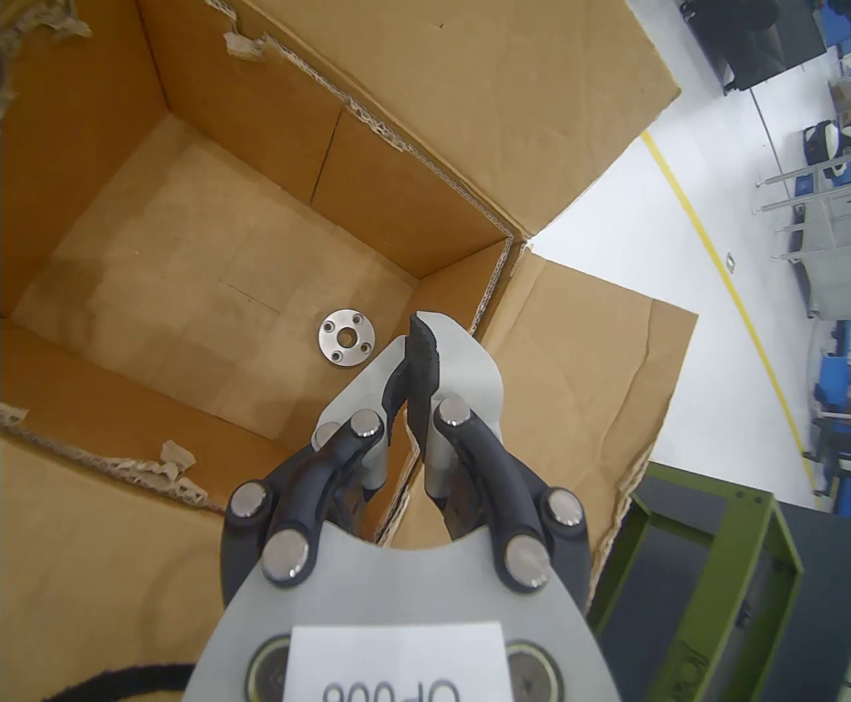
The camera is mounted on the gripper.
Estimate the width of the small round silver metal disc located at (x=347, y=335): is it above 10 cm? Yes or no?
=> No
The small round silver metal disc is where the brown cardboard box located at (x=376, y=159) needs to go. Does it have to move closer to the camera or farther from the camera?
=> Farther
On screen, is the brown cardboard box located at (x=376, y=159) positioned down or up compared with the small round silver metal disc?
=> Up
